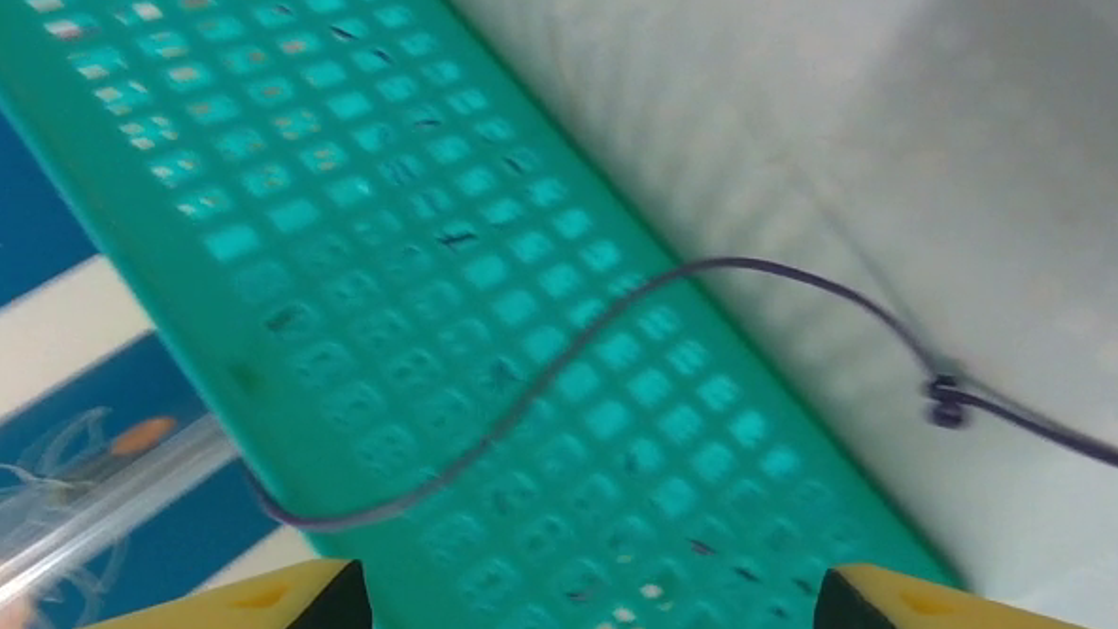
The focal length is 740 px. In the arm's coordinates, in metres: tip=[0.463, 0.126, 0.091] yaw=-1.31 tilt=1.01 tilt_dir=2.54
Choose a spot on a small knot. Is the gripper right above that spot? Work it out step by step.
Small knot: pixel (948, 412)
Spot straight below the gripper: (960, 279)
Error right in the picture ≈ 0.013 m
Error up in the picture ≈ -0.029 m
Picture right, in the arm's axes = (cos(yaw), sin(yaw)) = (cos(-1.31), sin(-1.31)) = (0.258, -0.966)
Picture up, in the arm's axes = (-sin(yaw), cos(yaw)) = (0.966, 0.258)
Move = error right × picture right + error up × picture up = 0.013 × (0.258, -0.966) + (-0.029) × (0.966, 0.258) = (-0.025, -0.020) m
Goal = tip + move = (0.463, 0.126) + (-0.025, -0.020) = (0.438, 0.106) m
Distance to move = √((-0.025)² + (-0.020)²) = 0.032 m
Lined up (within 0.02 m)? 0.032 ≥ 0.02, so no
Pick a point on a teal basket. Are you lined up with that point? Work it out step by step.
Teal basket: pixel (361, 235)
Spot straight below the gripper: (960, 279)
Error right in the picture ≈ -0.088 m
Error up in the picture ≈ -0.024 m (as if seen from straight overhead; perspective puts the point's pixel above the landing spot)
Picture right, in the arm's axes = (cos(yaw), sin(yaw)) = (cos(-1.31), sin(-1.31)) = (0.258, -0.966)
Picture up, in the arm's axes = (-sin(yaw), cos(yaw)) = (0.966, 0.258)
Move = error right × picture right + error up × picture up = -0.088 × (0.258, -0.966) + (-0.024) × (0.966, 0.258) = (-0.046, 0.079) m
Goal = tip + move = (0.463, 0.126) + (-0.046, 0.079) = (0.417, 0.205) m
Distance to move = √((-0.046)² + 0.079²) = 0.091 m
Lined up (within 0.02 m)? 0.091 ≥ 0.02, so no
